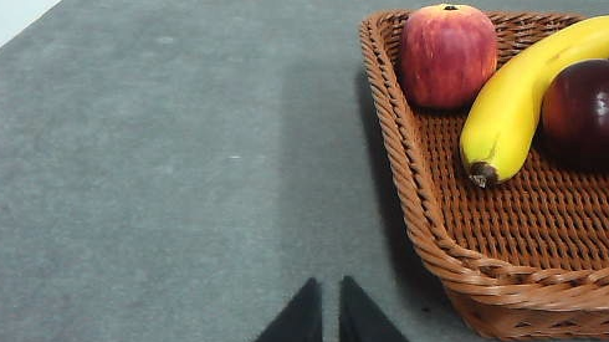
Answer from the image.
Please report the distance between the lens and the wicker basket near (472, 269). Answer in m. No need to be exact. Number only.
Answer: 0.21
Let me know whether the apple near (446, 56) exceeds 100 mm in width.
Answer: no
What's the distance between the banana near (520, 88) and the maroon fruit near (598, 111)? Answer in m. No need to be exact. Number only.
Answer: 0.05
